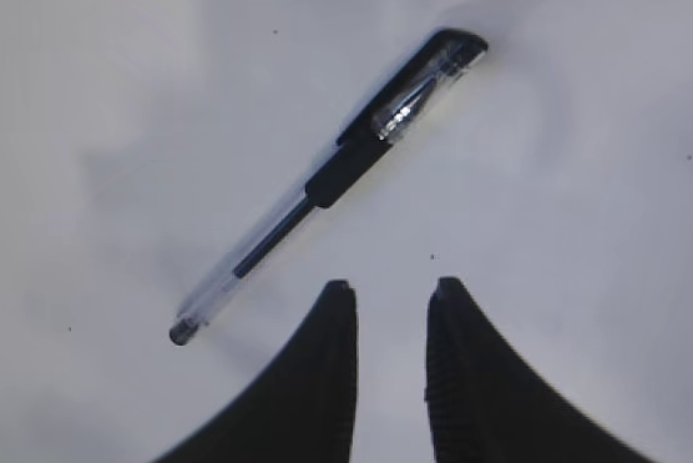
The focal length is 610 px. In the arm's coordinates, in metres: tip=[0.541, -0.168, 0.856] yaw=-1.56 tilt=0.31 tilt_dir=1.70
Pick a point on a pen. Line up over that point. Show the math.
Pen: at (453, 51)
Spot straight below the gripper: (448, 163)
Gap right in the picture ≈ 0.000 m
Gap up in the picture ≈ 0.033 m
Picture right, in the arm's axes = (cos(yaw), sin(yaw)) = (cos(-1.56), sin(-1.56)) = (0.011, -1.000)
Picture up, in the arm's axes = (-sin(yaw), cos(yaw)) = (1.000, 0.011)
Move = gap right × picture right + gap up × picture up = 0.000 × (0.011, -1.000) + 0.033 × (1.000, 0.011) = (0.033, 0.000) m
New position = tip + move = (0.541, -0.168) + (0.033, 0.000) = (0.574, -0.168) m
Length of the move = √(0.033² + 0.000²) = 0.033 m
Lined up already (within 0.02 m)? 0.033 ≥ 0.02, so no
